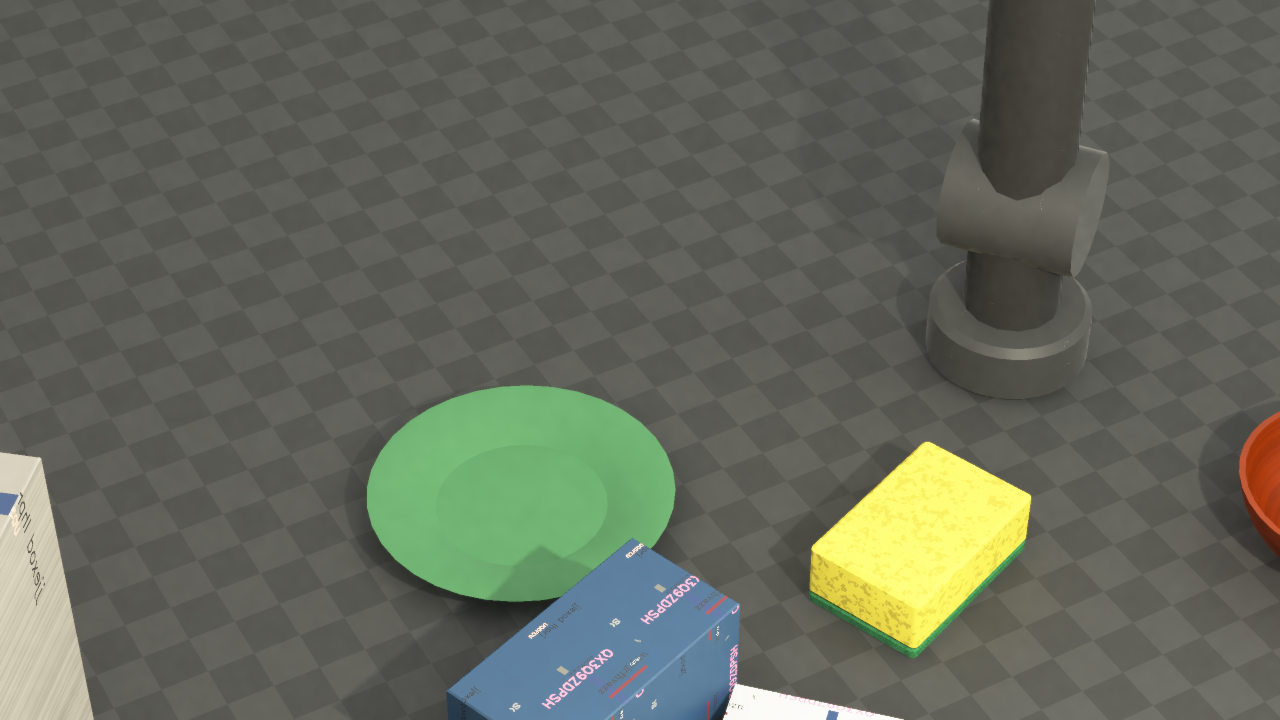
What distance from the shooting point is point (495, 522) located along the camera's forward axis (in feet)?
4.41

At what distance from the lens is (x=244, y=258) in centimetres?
150.4

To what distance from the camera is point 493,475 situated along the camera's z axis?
137.0 cm

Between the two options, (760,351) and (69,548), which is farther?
(760,351)

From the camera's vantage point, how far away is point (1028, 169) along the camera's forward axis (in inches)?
52.47

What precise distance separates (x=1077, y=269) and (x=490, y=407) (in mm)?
305

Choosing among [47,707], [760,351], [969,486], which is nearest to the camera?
[47,707]

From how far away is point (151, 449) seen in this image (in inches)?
54.73

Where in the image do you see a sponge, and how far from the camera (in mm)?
[919, 548], 1286 mm

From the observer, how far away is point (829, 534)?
1.29 meters

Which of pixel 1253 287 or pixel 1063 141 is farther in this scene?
pixel 1253 287

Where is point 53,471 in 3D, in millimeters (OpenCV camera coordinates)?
(-295, 56, 1378)

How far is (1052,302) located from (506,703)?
39.4 cm

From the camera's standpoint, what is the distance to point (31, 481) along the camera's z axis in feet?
3.73

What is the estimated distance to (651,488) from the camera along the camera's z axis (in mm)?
1351

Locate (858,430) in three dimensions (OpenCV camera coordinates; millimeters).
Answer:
(112, 36, 1400)

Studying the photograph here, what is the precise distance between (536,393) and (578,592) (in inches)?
7.82

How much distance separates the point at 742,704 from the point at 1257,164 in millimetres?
521
